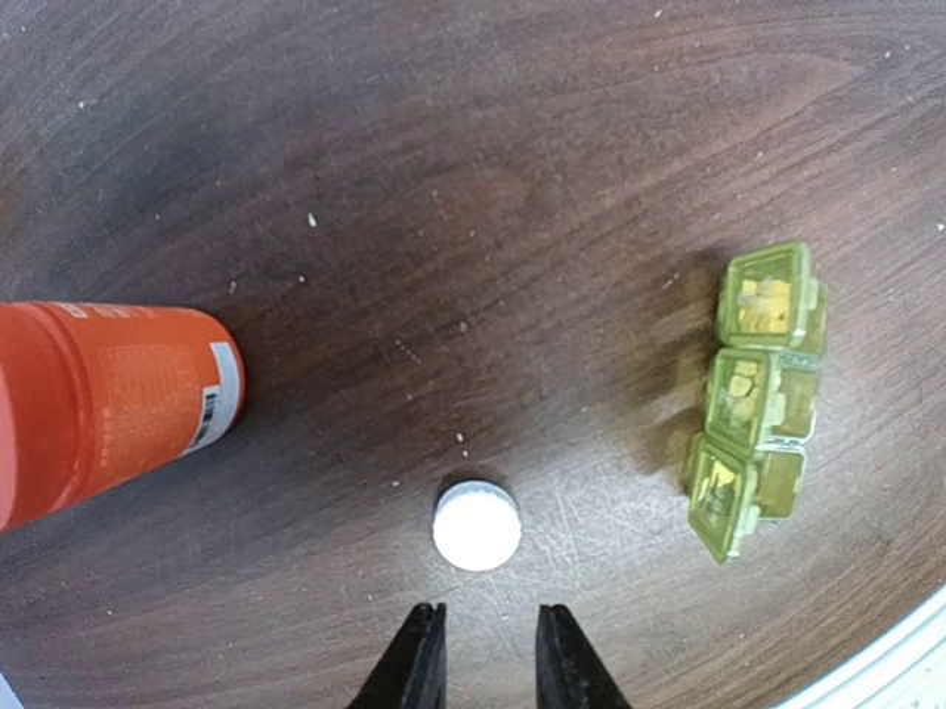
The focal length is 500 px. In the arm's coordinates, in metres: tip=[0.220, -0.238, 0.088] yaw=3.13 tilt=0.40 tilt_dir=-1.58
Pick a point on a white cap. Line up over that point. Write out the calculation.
White cap: pixel (478, 528)
Spot straight below the gripper: (491, 523)
Error right in the image: about -0.004 m
Error up in the image: about -0.002 m
Image right, in the arm's axes = (cos(yaw), sin(yaw)) = (cos(3.13), sin(3.13)) = (-1.000, 0.012)
Image up, in the arm's axes = (-sin(yaw), cos(yaw)) = (-0.012, -1.000)
Move = error right * image right + error up * image up = -0.004 * (-1.000, 0.012) + (-0.002) * (-0.012, -1.000) = (0.004, 0.002) m
New position = tip + move = (0.220, -0.238) + (0.004, 0.002) = (0.224, -0.236) m
Length of the move = sqrt(0.004^2 + 0.002^2) = 0.004 m
Already lined up (within 0.02 m)? 0.004 < 0.02, so yes
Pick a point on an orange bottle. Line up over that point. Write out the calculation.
Orange bottle: pixel (116, 390)
Spot straight below the gripper: (491, 523)
Error right in the image: about -0.091 m
Error up in the image: about 0.047 m
Image right, in the arm's axes = (cos(yaw), sin(yaw)) = (cos(3.13), sin(3.13)) = (-1.000, 0.012)
Image up, in the arm's axes = (-sin(yaw), cos(yaw)) = (-0.012, -1.000)
Move = error right * image right + error up * image up = -0.091 * (-1.000, 0.012) + 0.047 * (-0.012, -1.000) = (0.090, -0.048) m
New position = tip + move = (0.220, -0.238) + (0.090, -0.048) = (0.310, -0.286) m
Length of the move = sqrt(0.090^2 + (-0.048)^2) = 0.102 m
Already lined up (within 0.02 m)? 0.102 >= 0.02, so no
